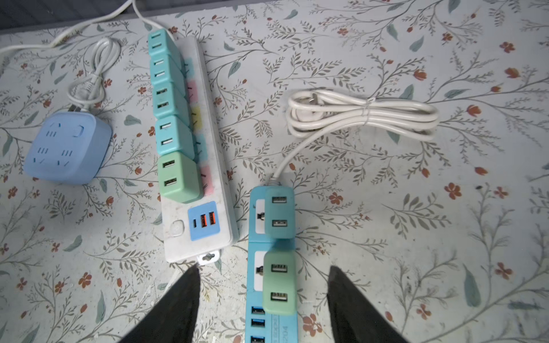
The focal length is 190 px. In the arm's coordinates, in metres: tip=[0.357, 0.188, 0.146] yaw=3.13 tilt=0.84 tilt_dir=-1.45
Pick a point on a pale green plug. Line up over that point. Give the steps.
Pale green plug: at (279, 282)
Going straight down, the gripper lands at: (273, 264)
Gap right in the picture ≈ 0.004 m
Gap up in the picture ≈ -0.011 m
Picture right, in the arm's axes = (cos(yaw), sin(yaw)) = (cos(3.13), sin(3.13)) = (-1.000, 0.012)
Picture up, in the arm's axes = (-sin(yaw), cos(yaw)) = (-0.012, -1.000)
Move = gap right × picture right + gap up × picture up = 0.004 × (-1.000, 0.012) + (-0.011) × (-0.012, -1.000) = (-0.004, 0.011) m
Goal = tip + move = (0.357, 0.188) + (-0.004, 0.011) = (0.353, 0.199) m
Distance to move = √((-0.004)² + 0.011²) = 0.012 m
Lined up already (within 0.02 m)? 0.012 < 0.02, so yes
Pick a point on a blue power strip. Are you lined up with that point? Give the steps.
Blue power strip: at (252, 240)
Going straight down, the gripper lands at: (273, 264)
Gap right in the picture ≈ -0.025 m
Gap up in the picture ≈ 0.018 m
Picture right, in the arm's axes = (cos(yaw), sin(yaw)) = (cos(3.13), sin(3.13)) = (-1.000, 0.012)
Picture up, in the arm's axes = (-sin(yaw), cos(yaw)) = (-0.012, -1.000)
Move = gap right × picture right + gap up × picture up = -0.025 × (-1.000, 0.012) + 0.018 × (-0.012, -1.000) = (0.025, -0.018) m
Goal = tip + move = (0.357, 0.188) + (0.025, -0.018) = (0.382, 0.170) m
Distance to move = √(0.025² + (-0.018)²) = 0.031 m
Lined up (within 0.02 m)? 0.031 ≥ 0.02, so no
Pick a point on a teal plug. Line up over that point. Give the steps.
Teal plug: at (279, 212)
Going straight down, the gripper lands at: (273, 264)
Gap right in the picture ≈ 0.006 m
Gap up in the picture ≈ 0.038 m
Picture right, in the arm's axes = (cos(yaw), sin(yaw)) = (cos(3.13), sin(3.13)) = (-1.000, 0.012)
Picture up, in the arm's axes = (-sin(yaw), cos(yaw)) = (-0.012, -1.000)
Move = gap right × picture right + gap up × picture up = 0.006 × (-1.000, 0.012) + 0.038 × (-0.012, -1.000) = (-0.006, -0.038) m
Goal = tip + move = (0.357, 0.188) + (-0.006, -0.038) = (0.351, 0.150) m
Distance to move = √((-0.006)² + (-0.038)²) = 0.038 m
Lined up already (within 0.02 m)? 0.038 ≥ 0.02, so no
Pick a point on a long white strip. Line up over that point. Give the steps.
Long white strip: at (214, 149)
Going straight down, the gripper lands at: (273, 264)
Gap right in the picture ≈ -0.074 m
Gap up in the picture ≈ 0.118 m
Picture right, in the arm's axes = (cos(yaw), sin(yaw)) = (cos(3.13), sin(3.13)) = (-1.000, 0.012)
Picture up, in the arm's axes = (-sin(yaw), cos(yaw)) = (-0.012, -1.000)
Move = gap right × picture right + gap up × picture up = -0.074 × (-1.000, 0.012) + 0.118 × (-0.012, -1.000) = (0.073, -0.119) m
Goal = tip + move = (0.357, 0.188) + (0.073, -0.119) = (0.430, 0.069) m
Distance to move = √(0.073² + (-0.119)²) = 0.140 m
Lined up already (within 0.02 m)? 0.140 ≥ 0.02, so no
